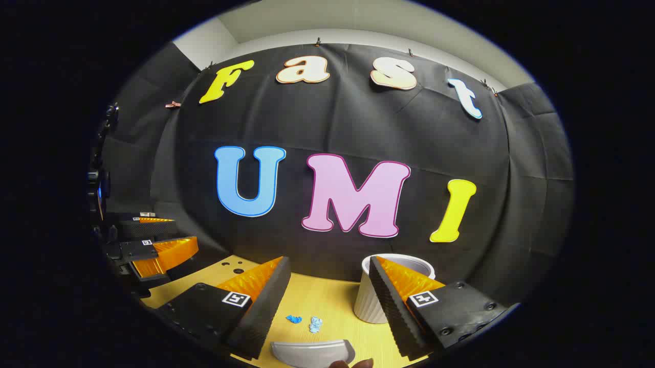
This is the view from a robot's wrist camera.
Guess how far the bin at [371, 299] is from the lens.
about 13.2 inches
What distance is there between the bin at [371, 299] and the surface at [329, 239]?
about 12.3 inches
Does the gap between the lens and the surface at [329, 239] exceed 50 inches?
nope
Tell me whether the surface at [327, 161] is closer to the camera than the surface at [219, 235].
yep
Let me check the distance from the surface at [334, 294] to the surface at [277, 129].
about 30.9 inches
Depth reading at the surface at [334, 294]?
about 20.9 inches
